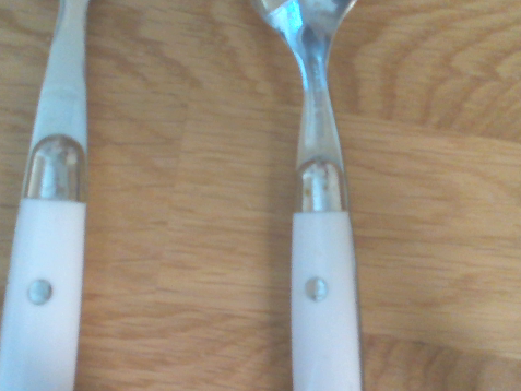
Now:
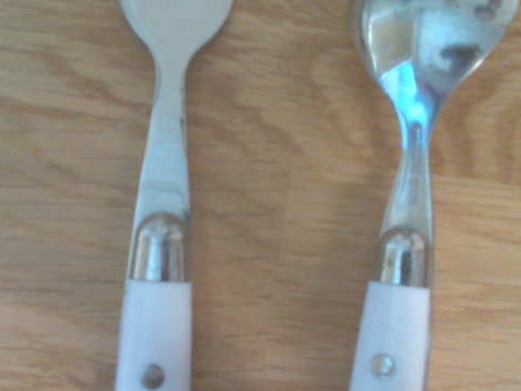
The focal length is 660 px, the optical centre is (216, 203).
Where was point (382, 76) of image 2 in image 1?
[272, 13]
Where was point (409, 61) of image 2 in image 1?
out of view
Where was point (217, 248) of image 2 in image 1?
[116, 175]
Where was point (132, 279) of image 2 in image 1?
[26, 197]
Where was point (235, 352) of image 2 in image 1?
[130, 275]
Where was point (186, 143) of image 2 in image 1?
[85, 70]
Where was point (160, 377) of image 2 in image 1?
[48, 291]
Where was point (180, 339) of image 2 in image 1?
[71, 253]
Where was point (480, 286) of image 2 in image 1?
[363, 216]
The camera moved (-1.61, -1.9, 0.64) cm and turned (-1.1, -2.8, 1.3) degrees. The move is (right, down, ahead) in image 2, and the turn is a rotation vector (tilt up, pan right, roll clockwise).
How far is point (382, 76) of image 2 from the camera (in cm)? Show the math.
Same point in image 1: (272, 13)
Lens distortion: small
With the camera's turn undone = (272, 13) rotated by (1.1, 2.8, -1.3) degrees = (301, -3)
Shift in x = 301 − 382 = -81 px
Pixels from centre = 301 − 216 = 85 px
Depth = (focal length × move right − pixels from centre × move ahead) ÷ shift = (660 × (-1.61) − 85 × 0.64) ÷ (-81) = (-1062.6 − 54.4) ÷ (-81) = -1117 ÷ (-81) = 13.8 cm
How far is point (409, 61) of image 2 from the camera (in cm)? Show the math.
Same point in image 1: out of view, so can't triangulate
Depth ≈ 13.2 cm
